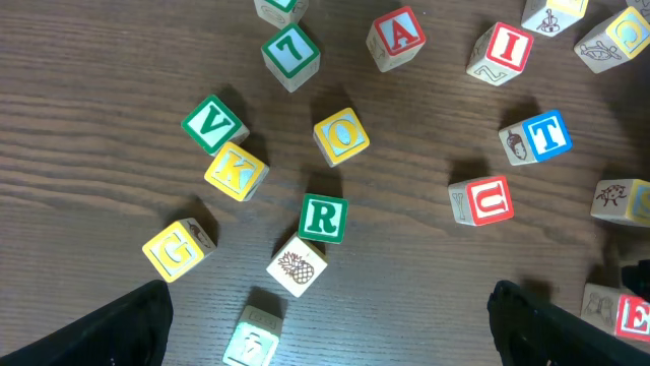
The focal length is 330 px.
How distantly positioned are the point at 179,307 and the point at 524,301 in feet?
0.772

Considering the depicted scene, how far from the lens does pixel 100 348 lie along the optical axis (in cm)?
7.2

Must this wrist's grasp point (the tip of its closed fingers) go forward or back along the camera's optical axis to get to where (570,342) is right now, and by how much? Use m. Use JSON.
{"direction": "back", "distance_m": 0.033}

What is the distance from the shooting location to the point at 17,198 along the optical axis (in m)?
0.238

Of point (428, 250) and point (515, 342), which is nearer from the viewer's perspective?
point (515, 342)

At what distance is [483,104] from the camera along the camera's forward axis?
0.861 ft

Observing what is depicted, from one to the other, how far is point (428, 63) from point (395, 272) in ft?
0.545

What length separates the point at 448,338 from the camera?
254 mm

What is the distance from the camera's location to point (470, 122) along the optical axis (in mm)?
261

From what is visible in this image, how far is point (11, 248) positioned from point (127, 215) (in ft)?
0.276

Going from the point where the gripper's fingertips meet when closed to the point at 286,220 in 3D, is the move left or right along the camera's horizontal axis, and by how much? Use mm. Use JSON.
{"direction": "left", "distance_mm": 30}

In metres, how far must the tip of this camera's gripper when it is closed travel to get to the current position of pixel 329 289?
0.161

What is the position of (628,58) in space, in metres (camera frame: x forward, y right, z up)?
(0.241, 0.222, 0.092)

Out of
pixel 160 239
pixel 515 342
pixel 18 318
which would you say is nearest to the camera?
pixel 515 342

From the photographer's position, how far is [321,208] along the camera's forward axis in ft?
0.725

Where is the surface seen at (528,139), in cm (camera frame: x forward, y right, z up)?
(23.2, 14.3, 3.1)

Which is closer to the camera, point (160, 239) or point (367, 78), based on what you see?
point (160, 239)

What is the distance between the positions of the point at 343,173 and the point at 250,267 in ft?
0.328

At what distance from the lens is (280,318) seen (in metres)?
0.246

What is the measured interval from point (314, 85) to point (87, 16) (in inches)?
7.02

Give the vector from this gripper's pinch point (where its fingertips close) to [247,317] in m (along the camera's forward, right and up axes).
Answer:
(0.128, -0.053, -0.057)

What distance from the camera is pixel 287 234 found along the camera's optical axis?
249 mm

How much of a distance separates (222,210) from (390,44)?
170 mm

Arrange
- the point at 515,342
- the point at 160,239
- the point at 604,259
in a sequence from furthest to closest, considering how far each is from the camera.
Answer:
the point at 604,259
the point at 160,239
the point at 515,342

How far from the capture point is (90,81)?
24.4cm

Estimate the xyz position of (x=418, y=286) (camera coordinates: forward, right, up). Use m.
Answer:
(0.254, 0.070, -0.079)

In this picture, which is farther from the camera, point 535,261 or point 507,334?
point 535,261
